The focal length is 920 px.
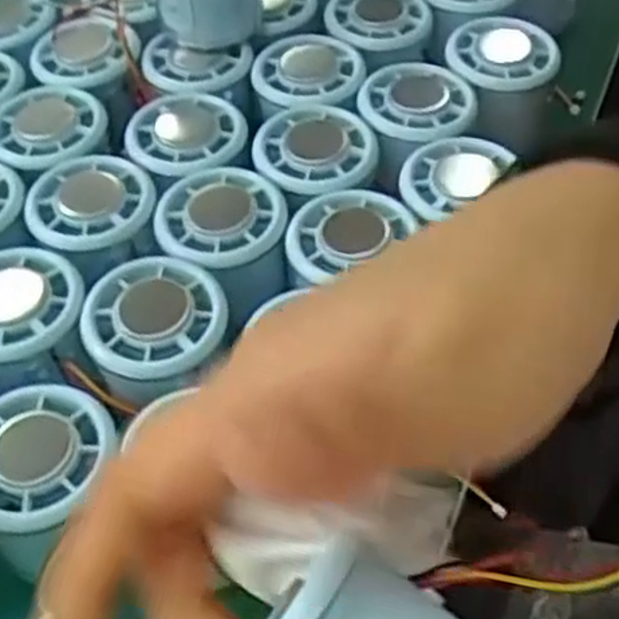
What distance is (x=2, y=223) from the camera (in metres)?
0.399

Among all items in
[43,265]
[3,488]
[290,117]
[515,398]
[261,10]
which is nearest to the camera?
[515,398]

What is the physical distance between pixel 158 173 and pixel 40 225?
0.059 meters

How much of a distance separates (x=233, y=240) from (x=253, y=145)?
62mm

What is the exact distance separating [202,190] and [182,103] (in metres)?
0.064

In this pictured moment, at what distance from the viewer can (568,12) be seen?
563 millimetres

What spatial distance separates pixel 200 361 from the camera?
35.6cm

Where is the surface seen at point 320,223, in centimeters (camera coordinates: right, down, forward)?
(0.5, -3.7, 39.0)

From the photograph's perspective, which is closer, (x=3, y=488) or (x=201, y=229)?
(x=3, y=488)

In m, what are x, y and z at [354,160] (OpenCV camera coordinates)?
(0.021, -0.068, 0.418)

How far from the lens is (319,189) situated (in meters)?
0.406

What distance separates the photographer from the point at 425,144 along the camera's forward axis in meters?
0.427

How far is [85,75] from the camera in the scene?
0.458m

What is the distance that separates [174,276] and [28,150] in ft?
0.364

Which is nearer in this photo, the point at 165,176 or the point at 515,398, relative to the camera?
the point at 515,398

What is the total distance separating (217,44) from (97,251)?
141 mm

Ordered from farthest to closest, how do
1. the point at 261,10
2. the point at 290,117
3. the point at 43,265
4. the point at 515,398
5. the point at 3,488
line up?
the point at 261,10 > the point at 290,117 > the point at 43,265 > the point at 3,488 > the point at 515,398

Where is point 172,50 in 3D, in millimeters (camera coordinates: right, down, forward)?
(-71, -135, 470)

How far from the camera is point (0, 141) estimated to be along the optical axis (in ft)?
1.411

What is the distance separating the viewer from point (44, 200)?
0.406m

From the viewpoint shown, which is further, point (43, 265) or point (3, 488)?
point (43, 265)

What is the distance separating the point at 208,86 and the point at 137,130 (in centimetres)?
4.5

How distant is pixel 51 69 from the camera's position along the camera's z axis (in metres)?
0.475
